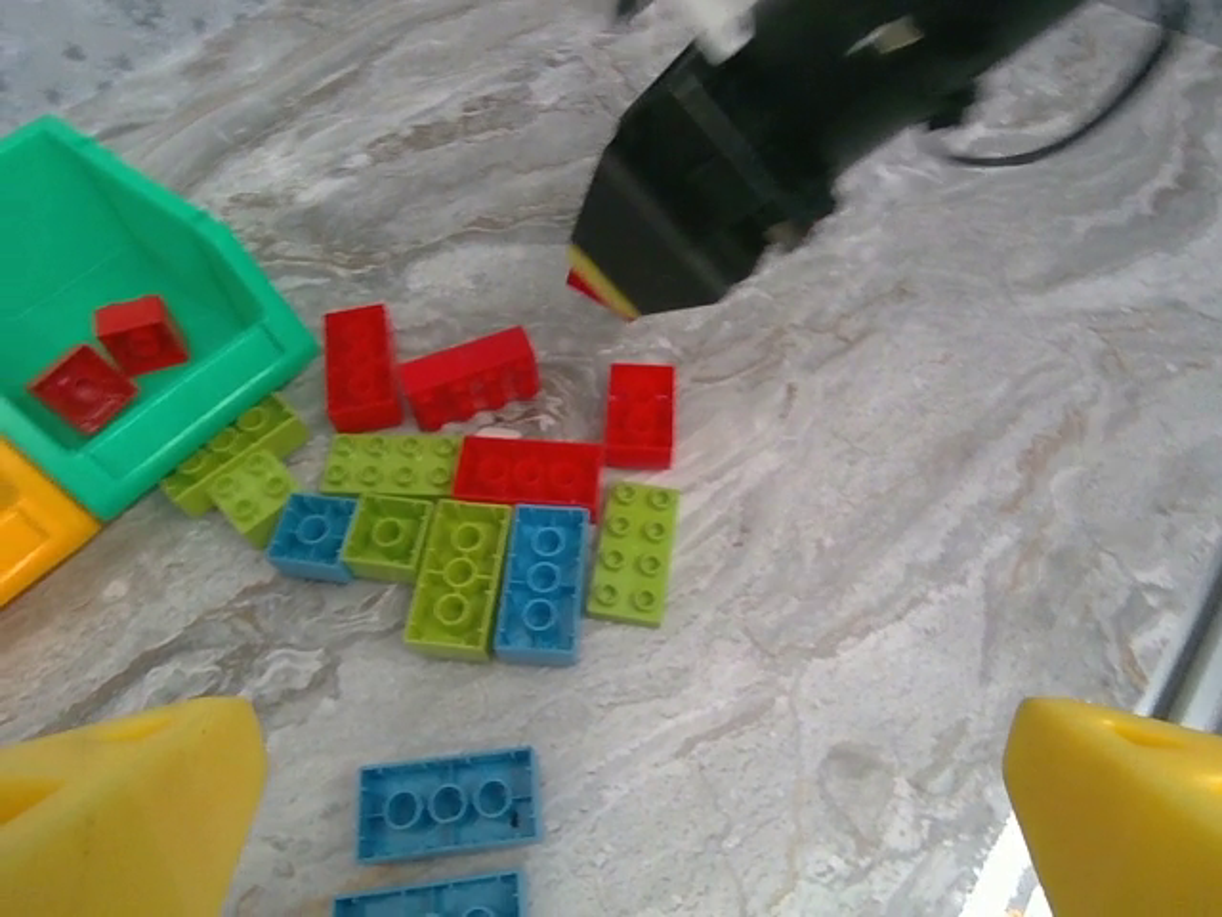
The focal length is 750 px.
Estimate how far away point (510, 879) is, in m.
0.255
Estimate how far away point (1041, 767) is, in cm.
8.5
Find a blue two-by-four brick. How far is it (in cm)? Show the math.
Position in the image: (308, 543)
Edges: (308, 577), (316, 495)
Apparent size = sqrt((316 - 308)**2 + (577 - 495)**2) = 82 px
Real size ~ 3.6 cm
Distance = focal length * real size / apparent size = 750 * 3.6 / 82 = 32.9 cm
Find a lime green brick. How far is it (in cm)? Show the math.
Position in the image: (451, 616)
Edges: (446, 655), (469, 503)
Apparent size = sqrt((469 - 446)**2 + (655 - 503)**2) = 154 px
Real size ~ 6.6 cm
Distance = focal length * real size / apparent size = 750 * 6.6 / 154 = 32.1 cm
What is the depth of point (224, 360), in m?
0.338
